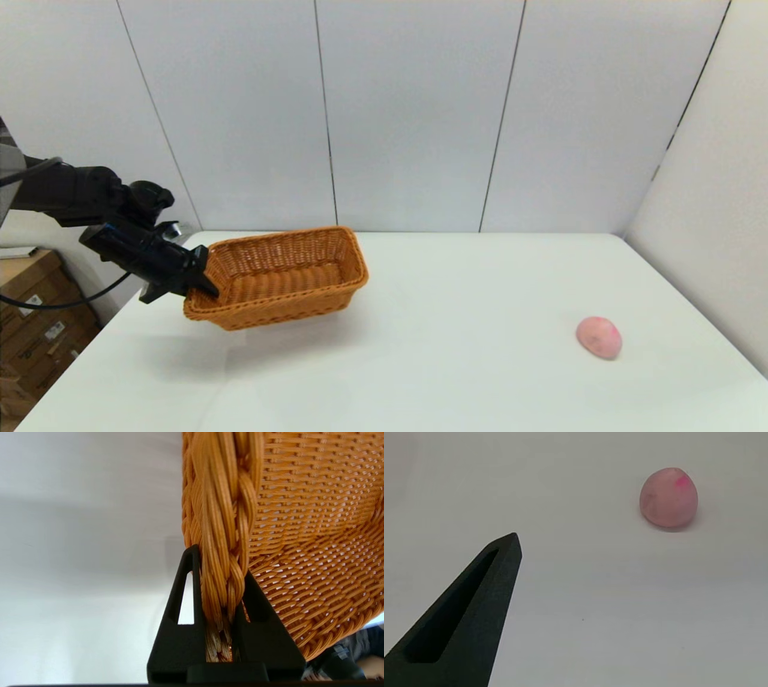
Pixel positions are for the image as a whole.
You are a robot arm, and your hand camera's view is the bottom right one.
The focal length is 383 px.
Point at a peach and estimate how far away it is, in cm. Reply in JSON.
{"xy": [667, 496], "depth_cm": 37.1}
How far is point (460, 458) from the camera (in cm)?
49.9
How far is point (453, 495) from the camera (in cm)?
43.7
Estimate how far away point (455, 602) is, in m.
0.092
